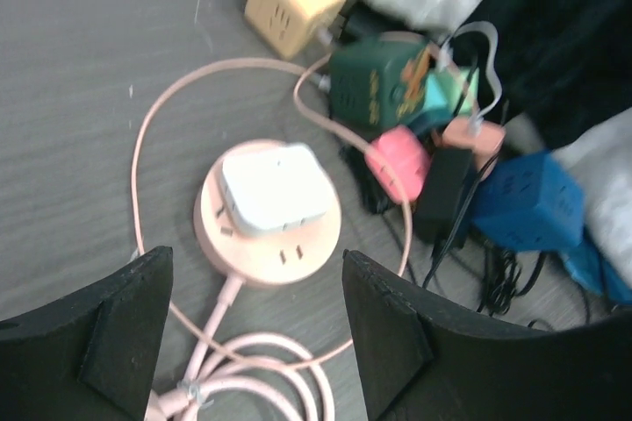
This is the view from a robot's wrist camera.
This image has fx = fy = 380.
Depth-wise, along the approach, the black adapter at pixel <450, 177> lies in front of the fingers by 127 mm.
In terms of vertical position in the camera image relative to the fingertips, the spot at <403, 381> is further down.
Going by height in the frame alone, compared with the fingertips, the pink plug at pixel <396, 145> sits higher.
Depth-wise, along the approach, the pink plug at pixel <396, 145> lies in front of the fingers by 156 mm.
